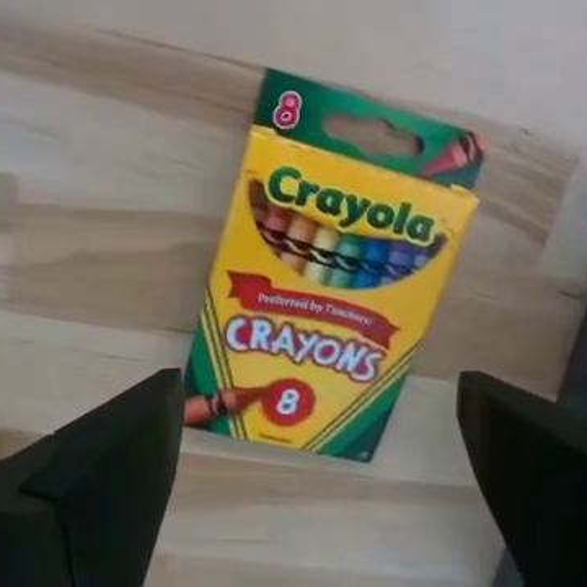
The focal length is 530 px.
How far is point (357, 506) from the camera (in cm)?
21.3
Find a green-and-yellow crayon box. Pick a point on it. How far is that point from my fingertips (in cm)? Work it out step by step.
Where the fingertips would meet: at (322, 390), depth ≈ 11.0 cm
Green-and-yellow crayon box: at (346, 220), depth ≈ 16.6 cm
Ahead = object depth - fingertip depth = 16.6 - 11.0 = 5.6 cm
Right of the fingertips ≈ 1.3 cm
Down from the fingertips ≈ -4.3 cm
Total distance = sqrt(ahead^2 + right^2 + down^2) = sqrt(5.6^2 + 1.3^2 + (-4.3)^2) = 7.2 cm
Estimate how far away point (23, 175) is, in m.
0.161
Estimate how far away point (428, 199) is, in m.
0.167
